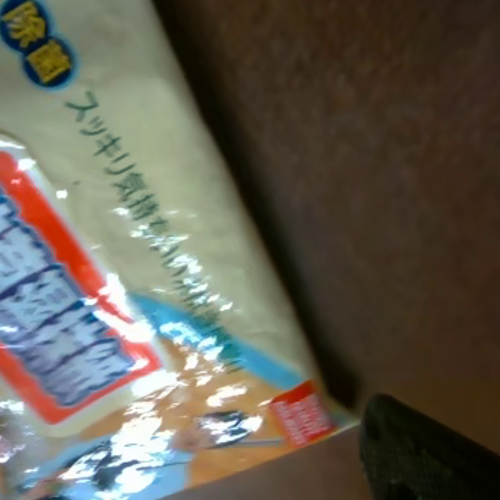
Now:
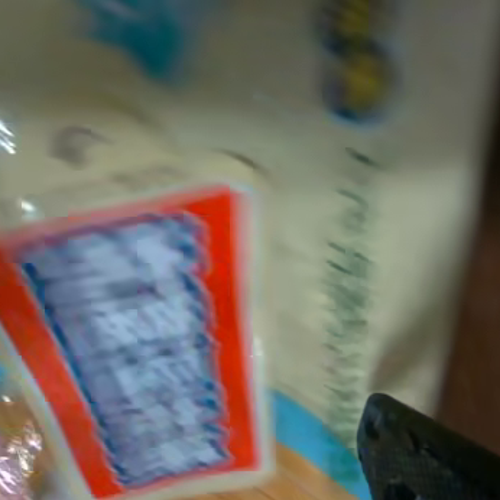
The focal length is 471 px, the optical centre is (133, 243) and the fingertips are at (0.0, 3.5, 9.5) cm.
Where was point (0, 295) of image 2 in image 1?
out of view
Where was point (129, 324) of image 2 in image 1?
[1, 270]
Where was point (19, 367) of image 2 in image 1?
out of view
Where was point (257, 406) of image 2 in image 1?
[129, 311]
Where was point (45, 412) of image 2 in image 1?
out of view
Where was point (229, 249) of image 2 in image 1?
[31, 193]
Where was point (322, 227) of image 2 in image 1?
[93, 161]
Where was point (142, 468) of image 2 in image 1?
[76, 390]
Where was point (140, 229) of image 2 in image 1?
out of view
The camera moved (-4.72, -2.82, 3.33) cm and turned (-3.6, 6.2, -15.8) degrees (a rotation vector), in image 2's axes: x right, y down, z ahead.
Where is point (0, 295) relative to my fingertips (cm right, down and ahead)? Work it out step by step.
Match in image 1: out of view, so can't triangulate
Estimated depth ≈ 7.5 cm
Right of the camera = (x - centre x) * depth / focal length = (0 - 133) * 7.5 / 471 = -2.1 cm
Down from the camera = (y - centre y) * depth / focal length = (295 - 243) * 7.5 / 471 = 0.8 cm
Offset = (right, down, depth) - fingertips = (-2.1, 0.8, 7.5) - (0.0, 3.5, 9.5) = (-2.1, -2.7, -2.0) cm
Is that point where the fingertips would close? no
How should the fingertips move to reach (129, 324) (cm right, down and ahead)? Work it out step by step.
Match in image 1: (1, 270)
Lens distortion: small
With the camera's turn undone = (1, 270) rotated by (3.6, -6.2, 15.8) degrees = (-54, 196)
Disparity in x = -54 - 129 = -183 px
Pixels from centre = -54 - 133 = -187 px
Depth = (focal length * move right - pixels from centre * move ahead) / disparity = (471 * (-4.72) - (-187) * 3.33) / (-183) = (-2223.12 - (-622.71)) / (-183) = -1600.41 / (-183) = 8.7 cm
Right of the camera = (x - centre x) * depth / focal length = (129 - 133) * 8.7 / 471 = -0.1 cm
Down from the camera = (y - centre y) * depth / focal length = (324 - 243) * 8.7 / 471 = 1.5 cm
Offset = (right, down, depth) - fingertips = (-0.1, 1.5, 8.7) - (0.0, 3.5, 9.5) = (-0.1, -2.0, -0.8) cm
Is that point where the fingertips would close? no
